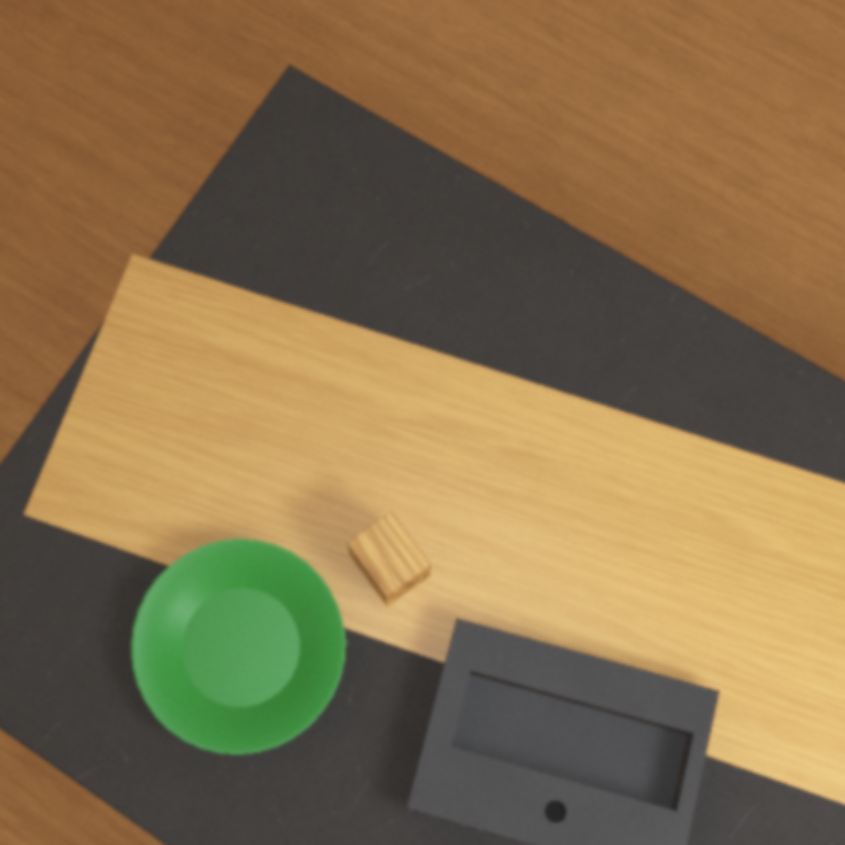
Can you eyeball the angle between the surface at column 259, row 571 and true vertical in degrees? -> 62 degrees
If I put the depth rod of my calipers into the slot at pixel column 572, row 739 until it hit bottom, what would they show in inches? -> 1 inch
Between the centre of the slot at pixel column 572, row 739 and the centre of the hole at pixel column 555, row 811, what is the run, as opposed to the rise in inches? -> 2 inches
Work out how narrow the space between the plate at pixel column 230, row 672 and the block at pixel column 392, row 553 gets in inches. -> 1 inch
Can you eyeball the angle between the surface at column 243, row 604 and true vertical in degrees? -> 90 degrees
